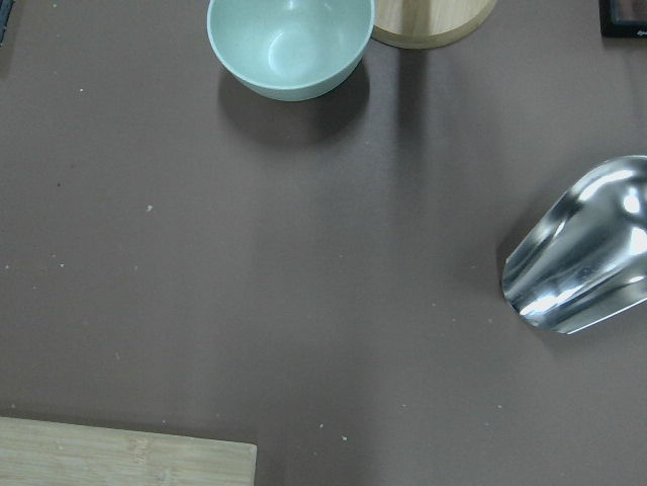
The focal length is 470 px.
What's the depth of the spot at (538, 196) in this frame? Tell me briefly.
Seen from the camera, the spot at (538, 196) lies at a depth of 38.2 centimetres.
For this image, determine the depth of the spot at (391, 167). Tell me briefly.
The range from the camera to the spot at (391, 167) is 39.7 centimetres.
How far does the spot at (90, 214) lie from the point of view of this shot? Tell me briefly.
The spot at (90, 214) is at a depth of 41.0 centimetres.
